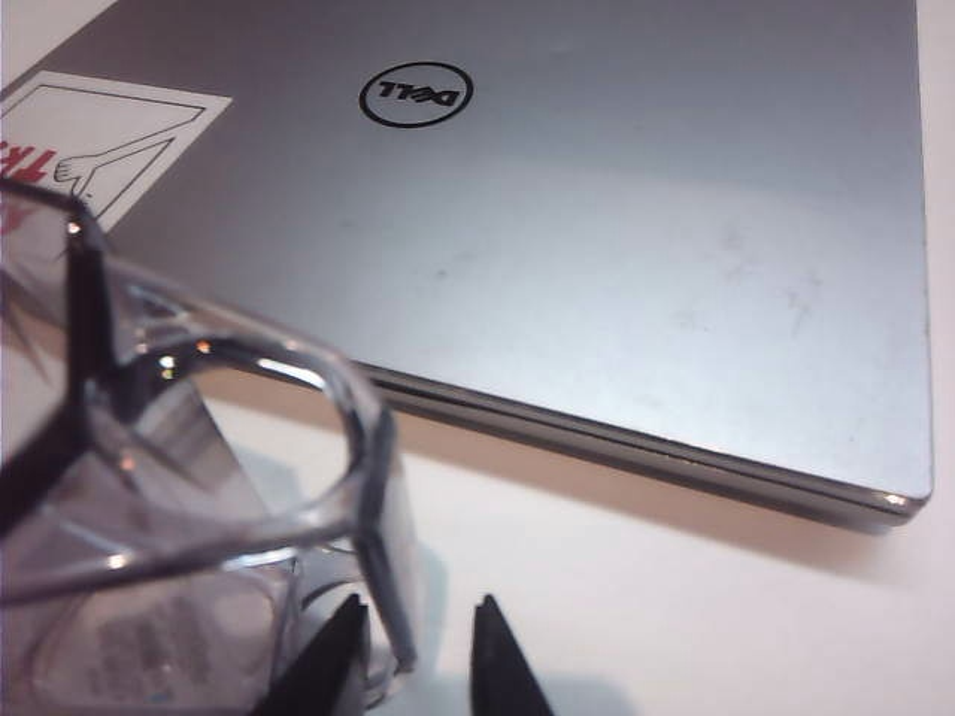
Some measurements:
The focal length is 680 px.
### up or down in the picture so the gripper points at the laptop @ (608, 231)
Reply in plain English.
In image space, the end effector points at the laptop after moving up.

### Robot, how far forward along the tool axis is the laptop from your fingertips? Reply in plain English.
The along-axis distance from the fingertips to the laptop works out to 120mm.

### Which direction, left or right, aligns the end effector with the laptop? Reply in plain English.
Relative to my fingers, the laptop is on my right.

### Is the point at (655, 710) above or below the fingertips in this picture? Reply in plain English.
The point at (655, 710) appears below the fingertips in the picture.

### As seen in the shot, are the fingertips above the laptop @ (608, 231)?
No.

